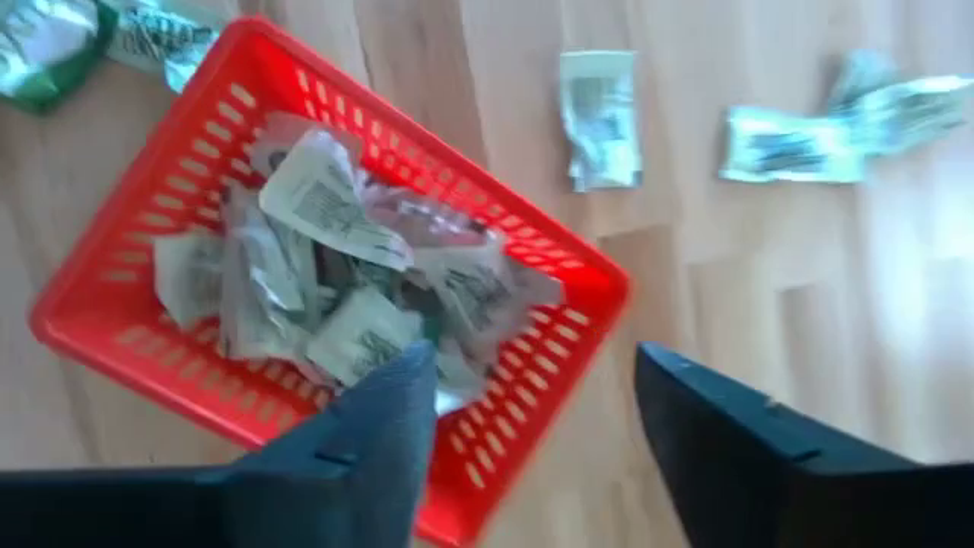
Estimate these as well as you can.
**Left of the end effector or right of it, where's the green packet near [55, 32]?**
left

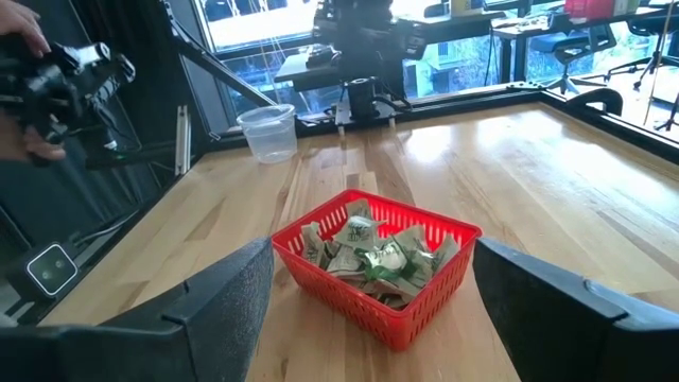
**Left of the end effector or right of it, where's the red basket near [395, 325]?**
right

